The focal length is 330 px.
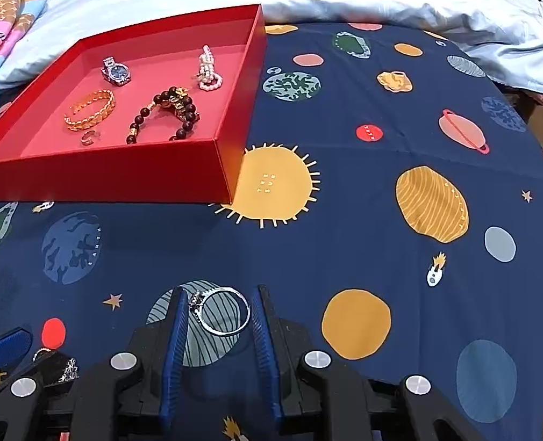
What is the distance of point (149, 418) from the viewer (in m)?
0.062

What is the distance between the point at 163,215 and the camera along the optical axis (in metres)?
0.199

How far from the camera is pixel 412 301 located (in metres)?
0.155

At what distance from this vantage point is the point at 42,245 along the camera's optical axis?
0.193 m

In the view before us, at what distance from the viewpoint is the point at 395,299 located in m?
0.156

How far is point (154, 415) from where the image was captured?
0.205ft

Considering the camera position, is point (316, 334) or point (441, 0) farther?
point (441, 0)

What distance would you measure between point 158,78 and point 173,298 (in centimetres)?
27.9

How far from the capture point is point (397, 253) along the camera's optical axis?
0.172 m

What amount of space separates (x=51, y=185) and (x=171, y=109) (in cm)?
12.3

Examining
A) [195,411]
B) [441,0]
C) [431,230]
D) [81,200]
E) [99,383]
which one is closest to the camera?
[99,383]

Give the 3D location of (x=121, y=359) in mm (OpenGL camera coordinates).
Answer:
(-37, -36, -74)

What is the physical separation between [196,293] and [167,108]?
181 mm

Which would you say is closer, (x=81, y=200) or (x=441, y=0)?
(x=81, y=200)

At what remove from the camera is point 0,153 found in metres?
0.235

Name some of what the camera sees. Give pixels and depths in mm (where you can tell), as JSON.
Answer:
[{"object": "gold bracelet", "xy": [90, 110]}, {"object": "watch", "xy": [117, 71], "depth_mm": 311}, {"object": "dark bead bracelet", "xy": [165, 113]}, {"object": "silver ring", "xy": [224, 310]}, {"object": "red tray", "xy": [112, 178], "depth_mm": 186}]

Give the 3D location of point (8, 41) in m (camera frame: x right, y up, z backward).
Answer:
(-0.477, 0.342, -0.409)

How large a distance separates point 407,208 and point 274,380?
14.6 cm
